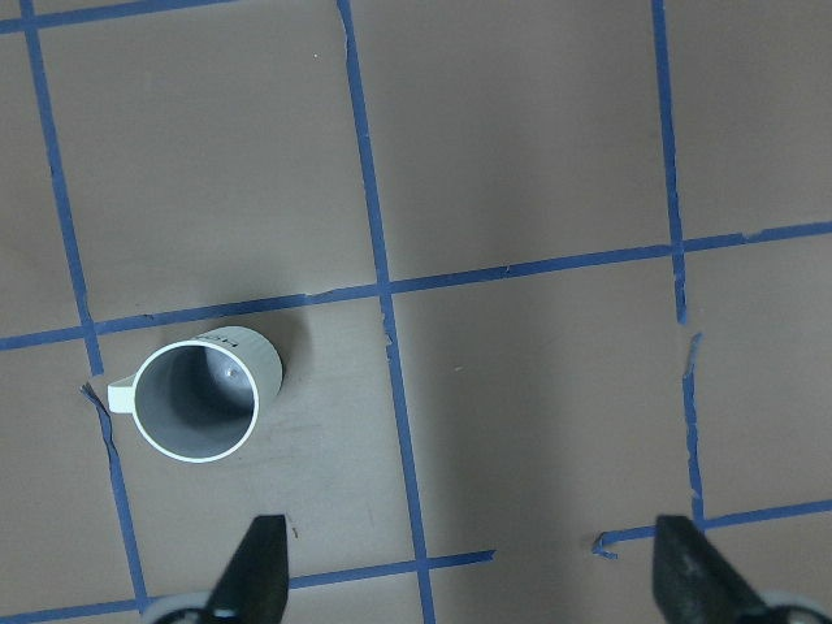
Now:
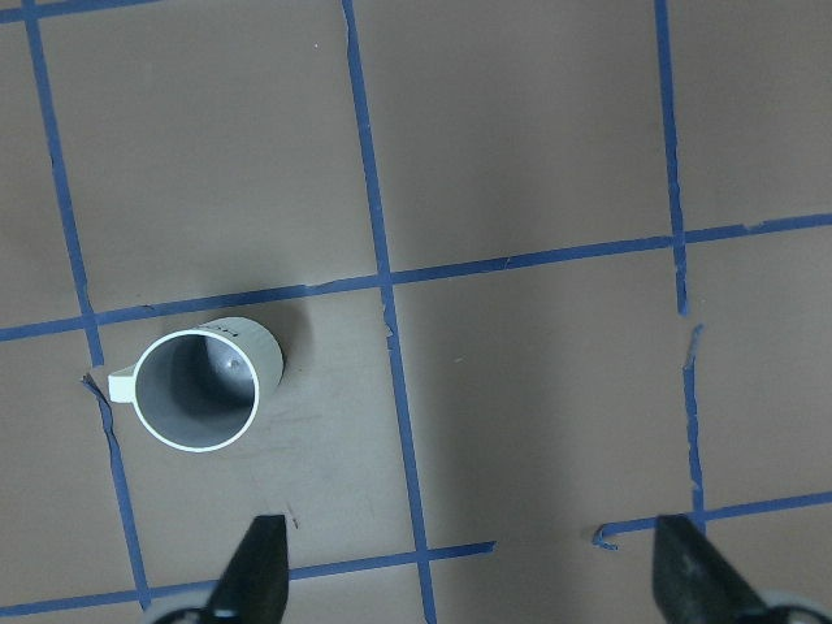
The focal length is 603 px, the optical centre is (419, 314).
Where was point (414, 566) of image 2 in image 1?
[413, 575]
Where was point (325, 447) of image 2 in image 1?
[325, 457]
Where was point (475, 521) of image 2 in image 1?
[474, 530]
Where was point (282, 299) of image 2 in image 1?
[282, 308]
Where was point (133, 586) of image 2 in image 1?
[132, 596]
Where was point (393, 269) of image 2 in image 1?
[392, 279]
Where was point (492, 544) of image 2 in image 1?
[491, 552]
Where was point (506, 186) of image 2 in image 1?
[505, 195]
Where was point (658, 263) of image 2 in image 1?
[657, 271]
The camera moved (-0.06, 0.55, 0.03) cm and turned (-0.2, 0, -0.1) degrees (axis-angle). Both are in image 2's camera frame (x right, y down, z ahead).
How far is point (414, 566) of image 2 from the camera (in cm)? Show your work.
In image 1: (413, 575)
Lens distortion: small
With the camera's turn undone = (413, 575) rotated by (0.2, 0, 0.1) degrees = (413, 572)
Shift in y = 572 - 566 = 6 px, too small to triangulate
Depth by eye ≈ 51.6 cm
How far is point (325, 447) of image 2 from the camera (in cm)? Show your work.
In image 1: (325, 457)
Lens distortion: small
With the camera's turn undone = (325, 457) rotated by (0.2, 0, 0.1) degrees = (325, 455)
Shift in y = 455 - 447 = 8 px, too small to triangulate
Depth by eye ≈ 50.3 cm
